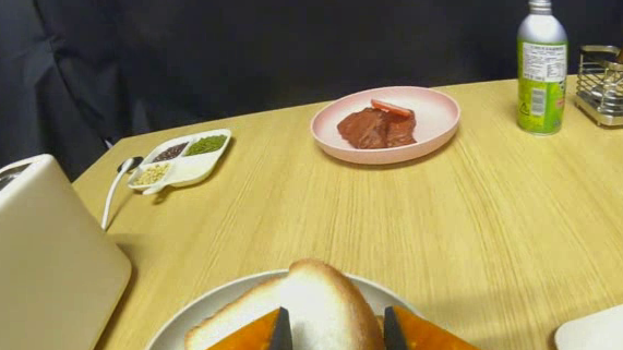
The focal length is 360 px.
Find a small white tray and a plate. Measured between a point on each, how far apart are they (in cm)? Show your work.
Small white tray: pixel (190, 167), depth ≈ 49.4 cm
Plate: pixel (433, 104), depth ≈ 52.5 cm
Offset across the image ≈ 37.9 cm
Depth offset = 52.5 - 49.4 = 3.1 cm
Distance = √(offset across the image² + depth offset²) = √(37.9² + 3.1²) = 38.0 cm
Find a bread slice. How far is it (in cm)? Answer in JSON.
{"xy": [336, 333], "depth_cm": 13.5}
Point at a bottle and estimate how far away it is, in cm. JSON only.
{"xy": [539, 33], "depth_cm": 34.3}
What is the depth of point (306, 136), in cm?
54.7
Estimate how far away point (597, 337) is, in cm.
16.2
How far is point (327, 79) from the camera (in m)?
0.744
